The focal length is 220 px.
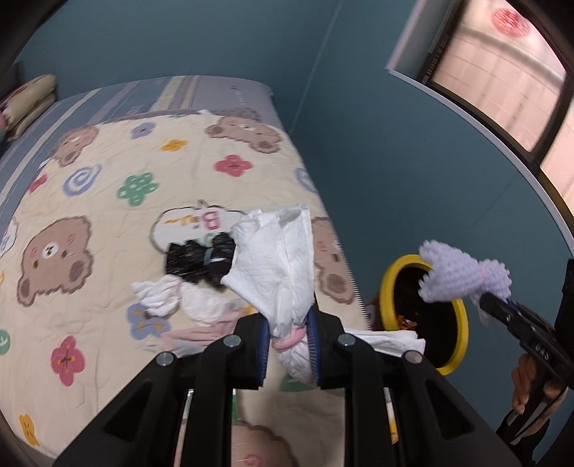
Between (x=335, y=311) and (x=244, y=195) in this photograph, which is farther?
(x=244, y=195)

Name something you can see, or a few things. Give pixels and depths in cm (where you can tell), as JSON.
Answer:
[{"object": "window", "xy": [502, 72]}, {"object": "bear-print quilt", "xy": [108, 201], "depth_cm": 33.8}, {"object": "black wrapper", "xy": [201, 259], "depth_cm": 30.9}, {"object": "foam net", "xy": [463, 277]}]

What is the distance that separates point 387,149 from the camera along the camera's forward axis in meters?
0.733

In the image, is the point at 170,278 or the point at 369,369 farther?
the point at 170,278

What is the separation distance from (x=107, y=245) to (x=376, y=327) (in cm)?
51.4

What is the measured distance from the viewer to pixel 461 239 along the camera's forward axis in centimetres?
47.0

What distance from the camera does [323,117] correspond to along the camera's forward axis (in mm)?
1191

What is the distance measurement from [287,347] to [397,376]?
0.179 feet

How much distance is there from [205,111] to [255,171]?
1.224 ft

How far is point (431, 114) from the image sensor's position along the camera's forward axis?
50.8cm

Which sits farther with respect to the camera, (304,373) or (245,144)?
(245,144)

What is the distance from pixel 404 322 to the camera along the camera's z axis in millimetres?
515

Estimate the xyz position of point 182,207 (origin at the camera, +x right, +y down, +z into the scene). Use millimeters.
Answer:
(-200, -69, 383)

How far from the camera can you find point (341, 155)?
40.92 inches

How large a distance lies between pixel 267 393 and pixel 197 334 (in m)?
0.120

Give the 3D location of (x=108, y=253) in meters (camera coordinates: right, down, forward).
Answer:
(-0.307, 0.017, 0.288)

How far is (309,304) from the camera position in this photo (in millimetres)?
101

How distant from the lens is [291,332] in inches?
3.87
